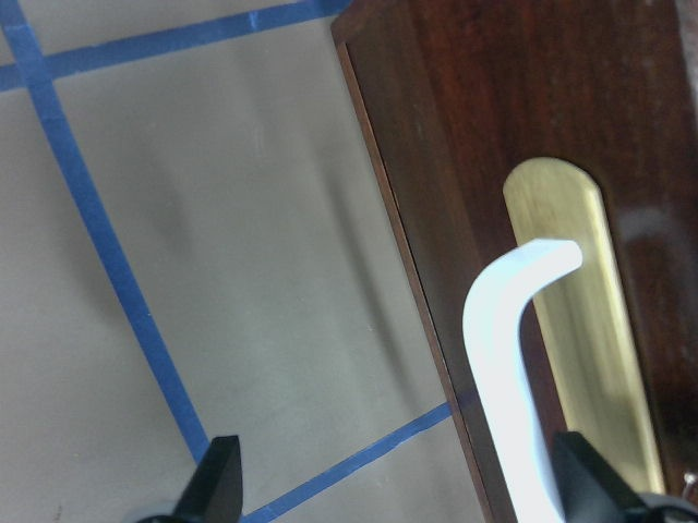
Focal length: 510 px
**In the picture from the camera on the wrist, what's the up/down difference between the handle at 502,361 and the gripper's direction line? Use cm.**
up 3.3

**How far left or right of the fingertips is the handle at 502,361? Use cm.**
right 2.9

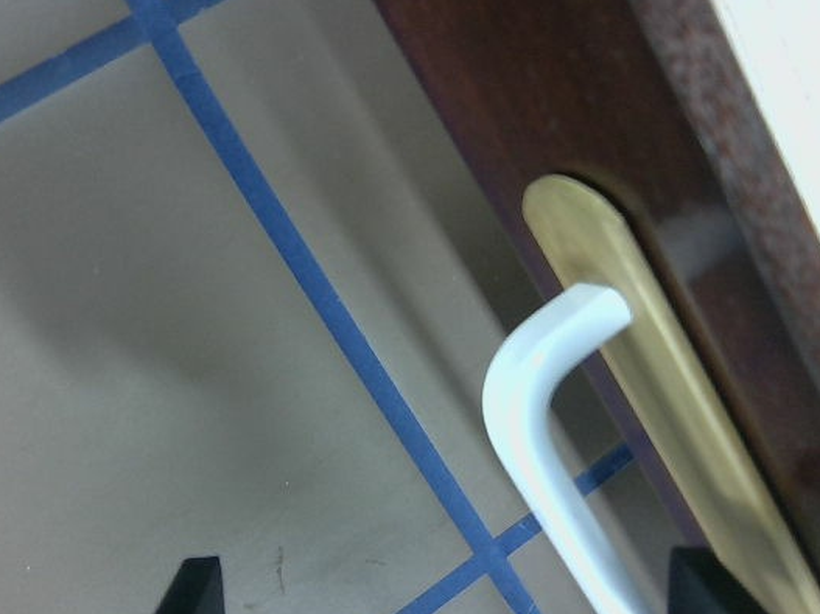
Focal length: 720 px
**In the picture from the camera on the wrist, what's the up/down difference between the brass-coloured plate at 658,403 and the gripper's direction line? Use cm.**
up 3.7

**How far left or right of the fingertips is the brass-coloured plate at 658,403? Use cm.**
right 4.8

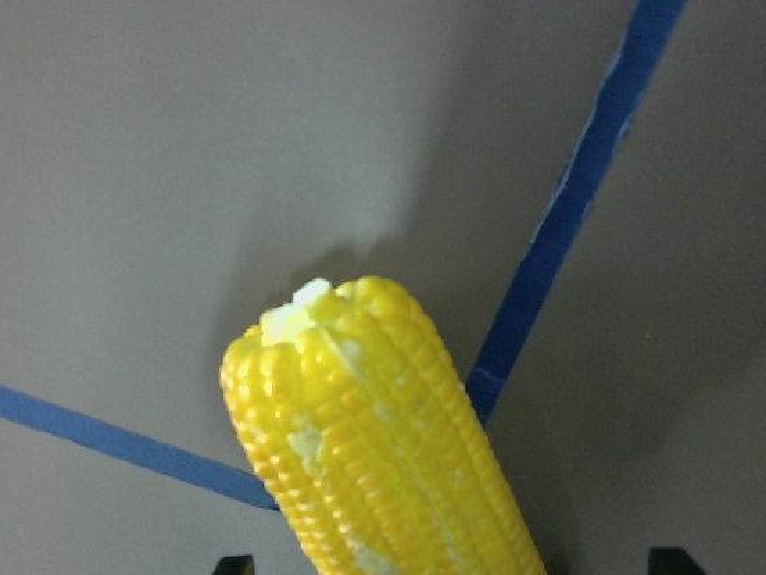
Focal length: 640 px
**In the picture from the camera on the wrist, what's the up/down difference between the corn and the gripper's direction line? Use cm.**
up 2.9

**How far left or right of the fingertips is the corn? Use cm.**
left 1.3

